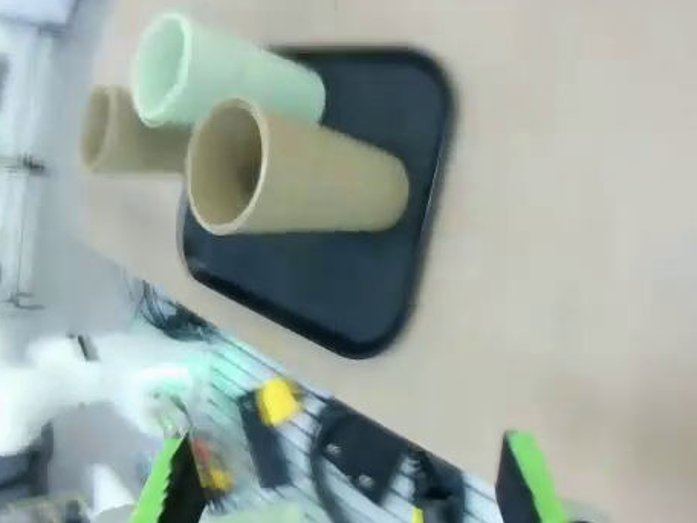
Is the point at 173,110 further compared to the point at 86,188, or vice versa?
the point at 86,188

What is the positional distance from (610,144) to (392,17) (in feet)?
0.746

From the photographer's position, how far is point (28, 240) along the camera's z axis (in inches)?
145.25

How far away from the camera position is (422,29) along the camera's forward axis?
0.436 metres

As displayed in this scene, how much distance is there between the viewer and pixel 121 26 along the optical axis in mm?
826

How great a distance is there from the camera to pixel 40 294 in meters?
3.594

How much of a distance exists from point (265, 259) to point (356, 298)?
128 millimetres

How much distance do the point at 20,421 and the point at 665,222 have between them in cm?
79.8

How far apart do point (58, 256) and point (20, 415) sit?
2.999 m

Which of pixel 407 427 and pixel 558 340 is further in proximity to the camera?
pixel 407 427

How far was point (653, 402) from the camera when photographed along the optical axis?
1.012ft

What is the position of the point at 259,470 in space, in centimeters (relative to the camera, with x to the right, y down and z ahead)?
(-13.2, 30.5, 76.8)

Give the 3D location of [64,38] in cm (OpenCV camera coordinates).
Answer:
(-198.9, -160.0, 336.4)

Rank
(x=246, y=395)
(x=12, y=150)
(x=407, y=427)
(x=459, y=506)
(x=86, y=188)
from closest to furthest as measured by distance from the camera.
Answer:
(x=407, y=427) < (x=459, y=506) < (x=246, y=395) < (x=86, y=188) < (x=12, y=150)

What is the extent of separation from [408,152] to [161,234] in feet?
1.323

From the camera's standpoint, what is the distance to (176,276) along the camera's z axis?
679mm

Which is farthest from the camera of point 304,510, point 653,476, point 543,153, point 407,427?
point 304,510

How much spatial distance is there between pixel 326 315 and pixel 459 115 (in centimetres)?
21.0

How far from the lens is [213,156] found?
14.94 inches

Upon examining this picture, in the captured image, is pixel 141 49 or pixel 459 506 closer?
pixel 141 49

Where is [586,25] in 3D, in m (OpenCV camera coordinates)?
(0.167, -0.168, 0.344)

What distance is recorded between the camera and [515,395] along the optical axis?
376 millimetres

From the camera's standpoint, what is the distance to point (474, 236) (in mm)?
403
